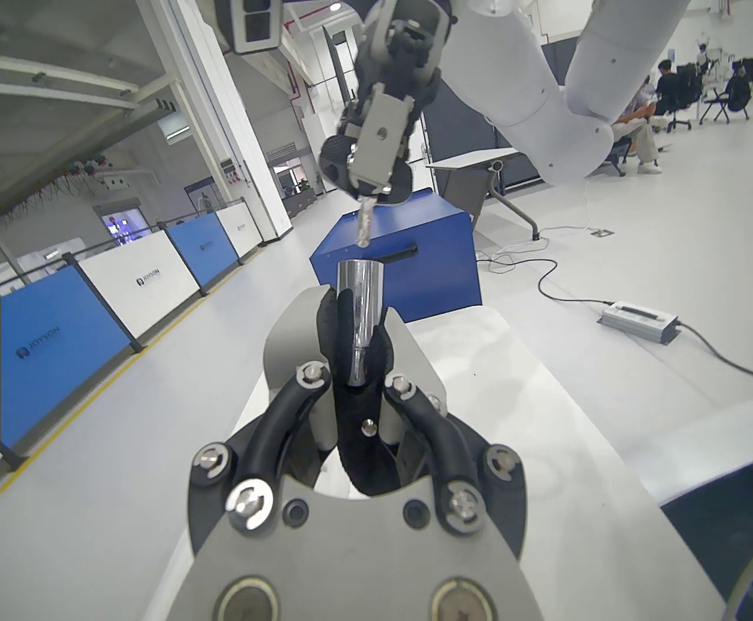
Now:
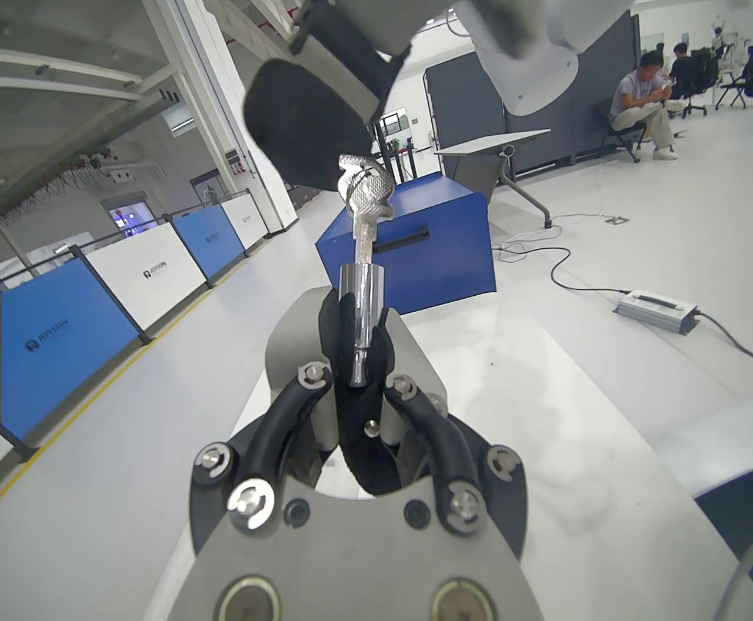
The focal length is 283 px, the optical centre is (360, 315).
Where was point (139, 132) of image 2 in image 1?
[135, 139]
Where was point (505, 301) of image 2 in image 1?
[491, 313]
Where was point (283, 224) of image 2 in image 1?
[278, 233]
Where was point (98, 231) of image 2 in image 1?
[91, 238]
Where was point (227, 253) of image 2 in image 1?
[221, 261]
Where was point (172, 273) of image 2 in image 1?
[165, 281]
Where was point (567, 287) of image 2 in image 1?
[553, 298]
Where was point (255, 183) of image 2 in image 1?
[249, 192]
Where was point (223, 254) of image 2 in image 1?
[217, 262]
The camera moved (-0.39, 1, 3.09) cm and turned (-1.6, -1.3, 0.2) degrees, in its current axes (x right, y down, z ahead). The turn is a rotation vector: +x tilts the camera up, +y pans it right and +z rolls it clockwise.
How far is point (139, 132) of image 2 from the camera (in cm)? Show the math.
Same point in image 1: (135, 139)
Lens distortion: too large to triangulate
Depth ≈ 507.2 cm
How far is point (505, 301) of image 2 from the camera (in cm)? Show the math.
Same point in image 1: (491, 313)
Lens distortion: small
Corrected for the turn = (491, 313) rotated by (1.6, 1.3, -0.2) degrees = (499, 305)
Shift in x = 499 − 505 = -6 px, too small to triangulate
Depth ≈ 60.6 cm
